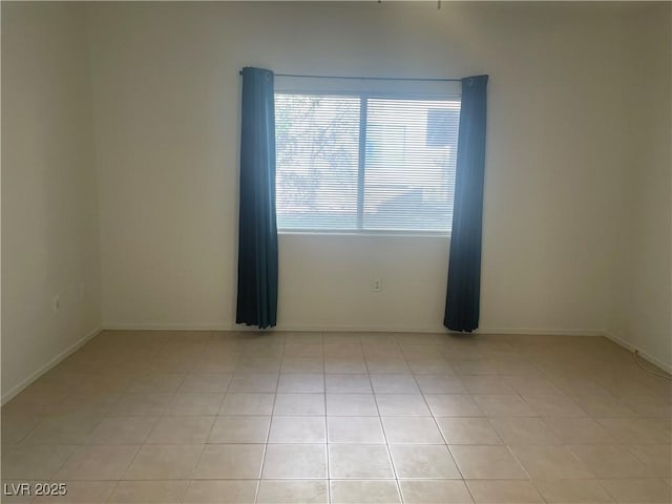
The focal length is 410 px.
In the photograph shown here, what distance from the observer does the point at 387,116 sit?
3619 millimetres

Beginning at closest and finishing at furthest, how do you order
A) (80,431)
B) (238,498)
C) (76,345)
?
(238,498)
(80,431)
(76,345)

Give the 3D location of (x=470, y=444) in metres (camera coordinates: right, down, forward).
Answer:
(0.70, 1.00, 2.15)

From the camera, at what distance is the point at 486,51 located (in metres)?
3.54

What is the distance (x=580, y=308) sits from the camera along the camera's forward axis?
383 centimetres

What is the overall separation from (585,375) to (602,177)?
178 centimetres

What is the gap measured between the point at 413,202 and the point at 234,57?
6.45 ft

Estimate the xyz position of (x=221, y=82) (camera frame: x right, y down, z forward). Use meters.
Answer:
(-0.97, -1.43, 3.49)

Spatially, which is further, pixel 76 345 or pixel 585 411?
pixel 76 345

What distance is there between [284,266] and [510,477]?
7.88 ft

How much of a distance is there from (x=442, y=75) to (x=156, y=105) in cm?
244

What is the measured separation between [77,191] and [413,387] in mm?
2938

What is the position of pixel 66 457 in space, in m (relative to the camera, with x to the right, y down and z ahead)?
(-1.29, 0.99, 1.99)

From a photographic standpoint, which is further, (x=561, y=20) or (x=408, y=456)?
(x=561, y=20)

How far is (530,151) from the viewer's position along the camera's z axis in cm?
365

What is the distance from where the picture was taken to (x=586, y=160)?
3.66 meters

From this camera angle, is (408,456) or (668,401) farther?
(668,401)

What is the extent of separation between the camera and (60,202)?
3021 mm

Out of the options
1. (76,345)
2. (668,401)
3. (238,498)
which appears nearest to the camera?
(238,498)

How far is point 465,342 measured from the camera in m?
3.63

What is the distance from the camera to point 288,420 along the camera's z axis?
7.70ft

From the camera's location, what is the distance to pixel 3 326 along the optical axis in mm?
2453

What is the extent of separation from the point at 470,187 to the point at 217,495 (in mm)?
2925
